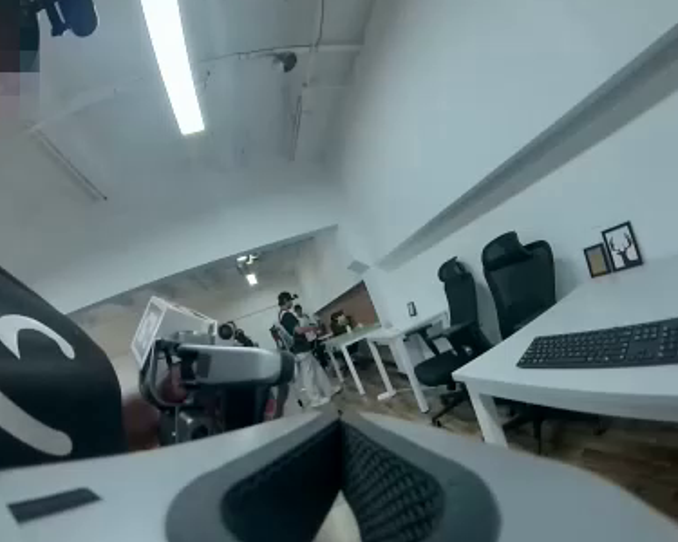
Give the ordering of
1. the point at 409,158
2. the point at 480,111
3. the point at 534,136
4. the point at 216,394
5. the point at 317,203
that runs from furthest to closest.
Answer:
the point at 317,203, the point at 409,158, the point at 480,111, the point at 534,136, the point at 216,394

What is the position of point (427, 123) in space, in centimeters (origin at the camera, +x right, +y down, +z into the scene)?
(58.1, -99.2, 166.1)

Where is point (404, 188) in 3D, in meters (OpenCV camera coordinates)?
(0.529, -0.679, 2.164)

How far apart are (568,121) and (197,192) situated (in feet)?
11.006

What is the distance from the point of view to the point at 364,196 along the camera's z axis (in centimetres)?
286.1

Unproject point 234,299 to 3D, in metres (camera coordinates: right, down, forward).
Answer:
(-1.969, 0.516, 4.963)

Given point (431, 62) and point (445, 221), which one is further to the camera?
point (445, 221)

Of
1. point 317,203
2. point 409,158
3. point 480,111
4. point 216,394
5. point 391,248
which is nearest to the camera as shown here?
point 216,394

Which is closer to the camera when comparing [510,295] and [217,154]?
[510,295]

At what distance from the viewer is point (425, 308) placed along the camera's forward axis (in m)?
2.724

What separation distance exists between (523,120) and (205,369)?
59.46 inches

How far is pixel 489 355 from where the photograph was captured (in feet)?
2.722

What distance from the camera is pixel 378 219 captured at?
2729 mm

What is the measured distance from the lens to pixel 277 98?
93.96 inches

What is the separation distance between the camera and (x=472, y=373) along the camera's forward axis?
0.743m

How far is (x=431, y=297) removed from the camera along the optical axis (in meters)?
2.570

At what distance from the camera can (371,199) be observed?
2.747 metres

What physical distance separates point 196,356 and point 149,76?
249.1cm

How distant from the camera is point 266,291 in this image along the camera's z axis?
5241mm

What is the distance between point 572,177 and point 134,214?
12.490 ft

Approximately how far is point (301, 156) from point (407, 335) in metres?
2.536

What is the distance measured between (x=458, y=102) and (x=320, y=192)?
2240 mm

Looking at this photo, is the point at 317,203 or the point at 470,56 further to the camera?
the point at 317,203
